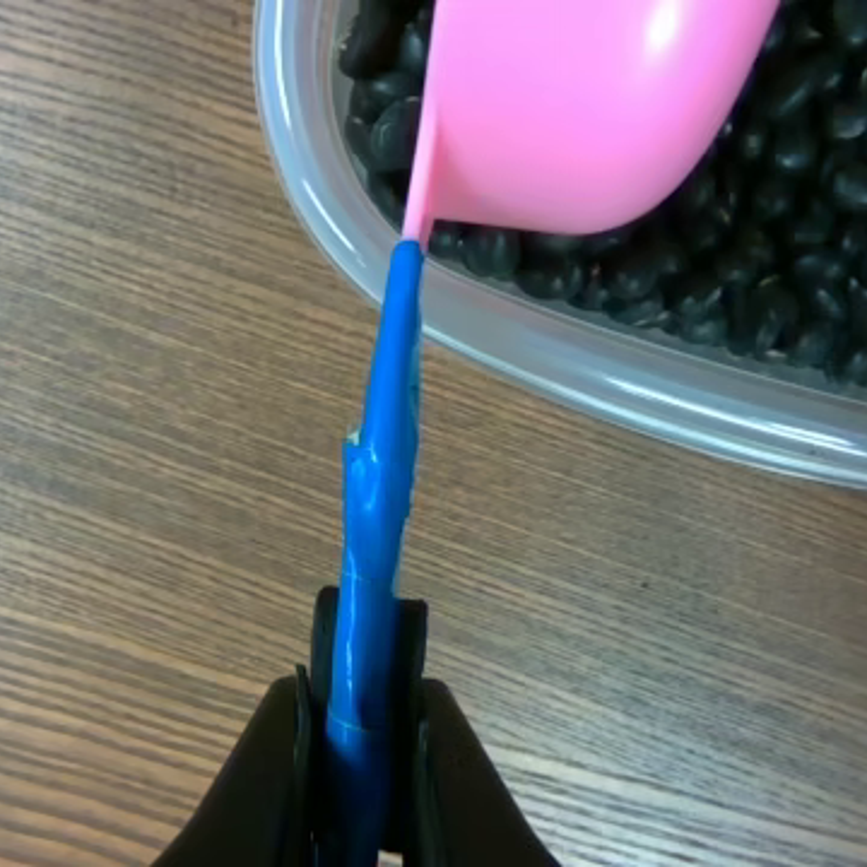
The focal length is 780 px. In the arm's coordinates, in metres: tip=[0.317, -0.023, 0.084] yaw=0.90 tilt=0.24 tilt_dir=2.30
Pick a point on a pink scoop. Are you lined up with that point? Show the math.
Pink scoop: at (581, 87)
Where the gripper would land: (361, 719)
Error right in the picture ≈ 0.032 m
Error up in the picture ≈ 0.080 m
Picture right, in the arm's axes = (cos(yaw), sin(yaw)) = (cos(0.90), sin(0.90)) = (0.622, 0.783)
Picture up, in the arm's axes = (-sin(yaw), cos(yaw)) = (-0.783, 0.622)
Move = error right × picture right + error up × picture up = 0.032 × (0.622, 0.783) + 0.080 × (-0.783, 0.622) = (-0.043, 0.075) m
Goal = tip + move = (0.317, -0.023) + (-0.043, 0.075) = (0.274, 0.052) m
Distance to move = √((-0.043)² + 0.075²) = 0.086 m
Lined up (within 0.02 m)? 0.086 ≥ 0.02, so no
